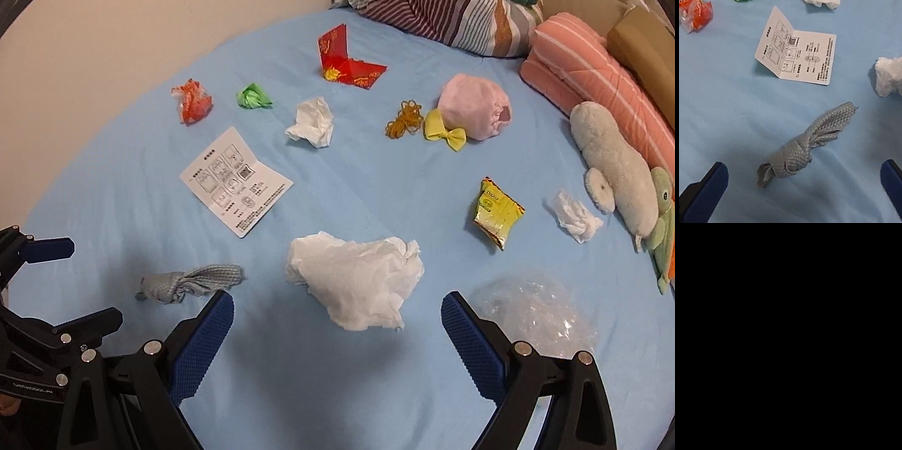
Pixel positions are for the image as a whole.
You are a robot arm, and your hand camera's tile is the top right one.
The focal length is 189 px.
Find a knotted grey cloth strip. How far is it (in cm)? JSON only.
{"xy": [803, 148], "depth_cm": 20.7}
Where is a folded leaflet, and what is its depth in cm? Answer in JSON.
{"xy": [796, 49], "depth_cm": 27.0}
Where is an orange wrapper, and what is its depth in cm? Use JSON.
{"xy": [691, 13], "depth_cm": 26.0}
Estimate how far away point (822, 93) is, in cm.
24.8
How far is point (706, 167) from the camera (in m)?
0.222
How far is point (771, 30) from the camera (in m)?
0.233
